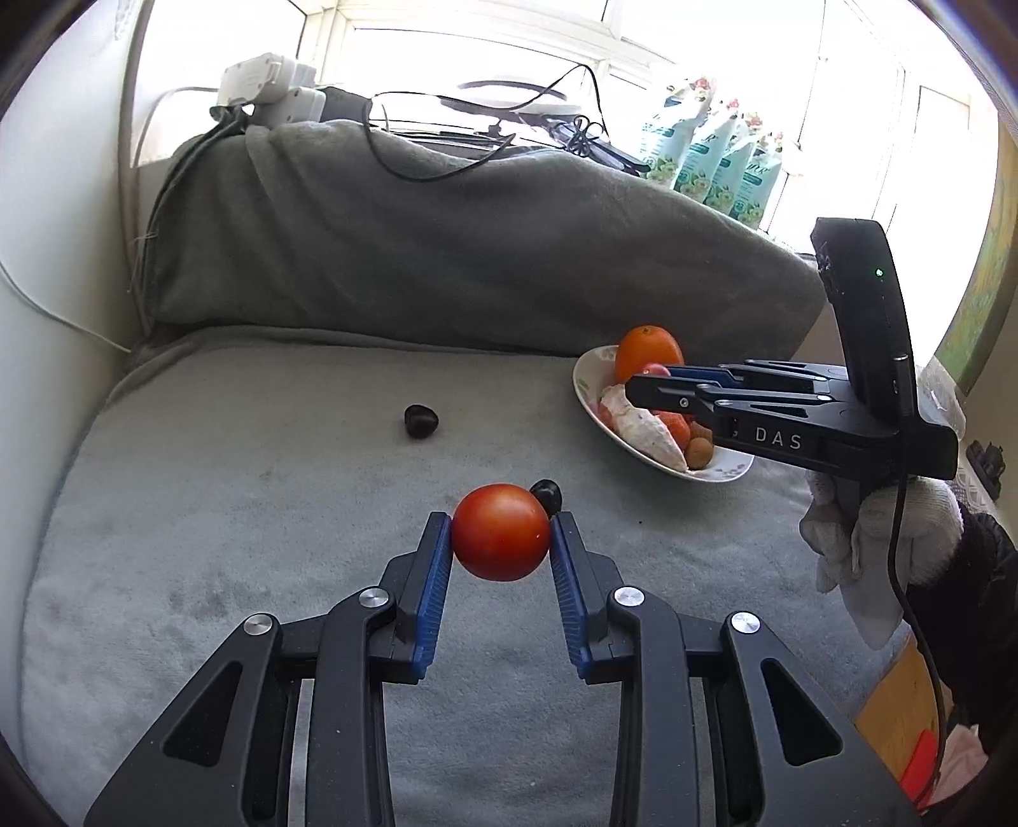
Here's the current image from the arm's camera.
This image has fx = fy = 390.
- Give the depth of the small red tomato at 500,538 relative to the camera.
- 10.2 centimeters
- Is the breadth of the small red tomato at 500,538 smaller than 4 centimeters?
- Yep
